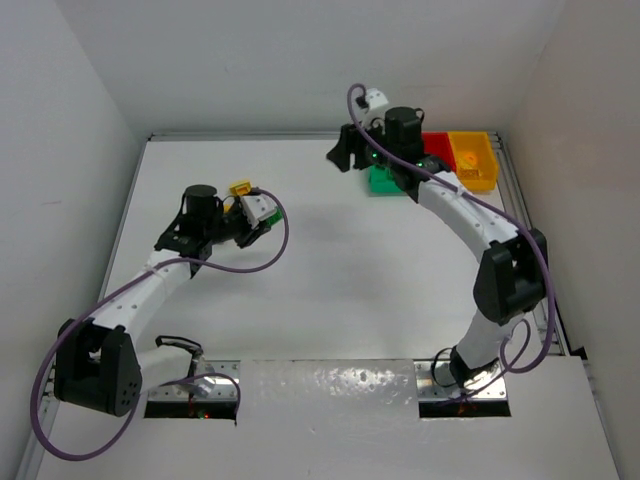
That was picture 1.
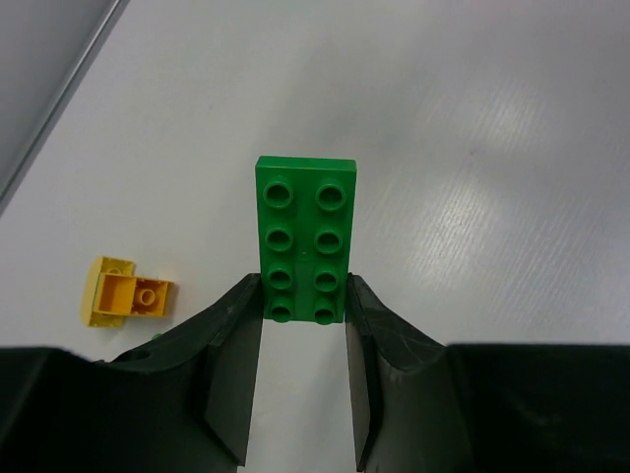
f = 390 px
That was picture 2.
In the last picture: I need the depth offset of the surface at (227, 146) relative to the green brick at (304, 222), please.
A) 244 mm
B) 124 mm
A
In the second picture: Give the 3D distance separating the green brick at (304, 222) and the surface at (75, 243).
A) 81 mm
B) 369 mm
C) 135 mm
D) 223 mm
B
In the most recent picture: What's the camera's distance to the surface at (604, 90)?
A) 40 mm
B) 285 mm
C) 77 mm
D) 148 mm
B
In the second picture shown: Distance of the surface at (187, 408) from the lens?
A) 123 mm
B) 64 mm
B
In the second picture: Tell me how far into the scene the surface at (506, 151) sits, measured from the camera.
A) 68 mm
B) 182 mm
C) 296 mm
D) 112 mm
C
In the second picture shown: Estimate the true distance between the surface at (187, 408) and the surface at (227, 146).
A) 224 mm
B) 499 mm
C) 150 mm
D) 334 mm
D
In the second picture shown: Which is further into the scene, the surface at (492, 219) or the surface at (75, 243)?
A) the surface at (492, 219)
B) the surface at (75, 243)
B
